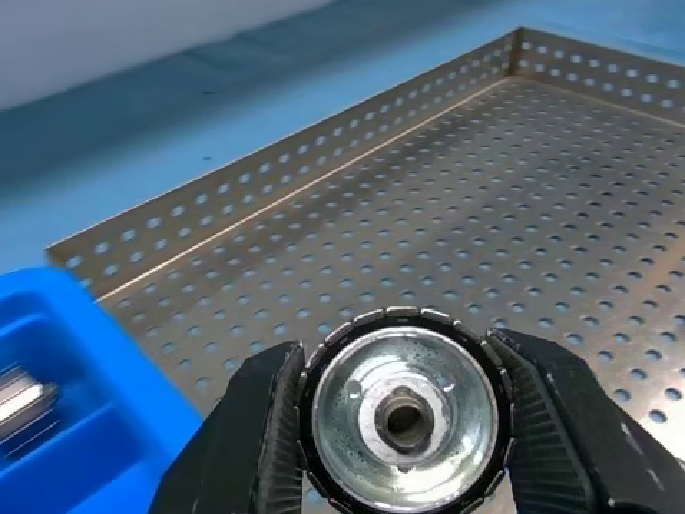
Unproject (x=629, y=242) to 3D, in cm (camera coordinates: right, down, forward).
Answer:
(16.5, -0.8, 32.0)

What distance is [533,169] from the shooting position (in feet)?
1.274

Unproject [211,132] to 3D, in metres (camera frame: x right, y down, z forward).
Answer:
(-0.111, -0.105, 0.477)

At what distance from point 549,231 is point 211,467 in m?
0.305

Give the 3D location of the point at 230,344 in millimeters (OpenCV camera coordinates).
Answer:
(-57, 45, 283)

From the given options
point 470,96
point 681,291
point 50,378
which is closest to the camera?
point 50,378

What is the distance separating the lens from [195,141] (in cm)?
46.7

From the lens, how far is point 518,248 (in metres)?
0.323

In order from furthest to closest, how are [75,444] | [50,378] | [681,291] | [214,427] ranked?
[681,291] → [50,378] → [75,444] → [214,427]

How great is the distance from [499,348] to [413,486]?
0.026 metres

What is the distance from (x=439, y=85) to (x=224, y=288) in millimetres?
257

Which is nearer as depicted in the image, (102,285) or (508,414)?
(508,414)

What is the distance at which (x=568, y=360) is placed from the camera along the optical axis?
0.264 feet

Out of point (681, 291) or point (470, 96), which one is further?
point (470, 96)

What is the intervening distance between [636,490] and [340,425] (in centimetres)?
4.3

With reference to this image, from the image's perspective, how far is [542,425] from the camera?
7.4 cm

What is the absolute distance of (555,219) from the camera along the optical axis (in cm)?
34.2

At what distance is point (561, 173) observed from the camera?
38.1 cm

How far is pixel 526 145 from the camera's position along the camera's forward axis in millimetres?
414

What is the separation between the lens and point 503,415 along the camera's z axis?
85 millimetres

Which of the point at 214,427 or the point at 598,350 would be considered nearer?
the point at 214,427

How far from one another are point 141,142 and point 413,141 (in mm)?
228

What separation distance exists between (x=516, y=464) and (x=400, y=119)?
0.378 metres
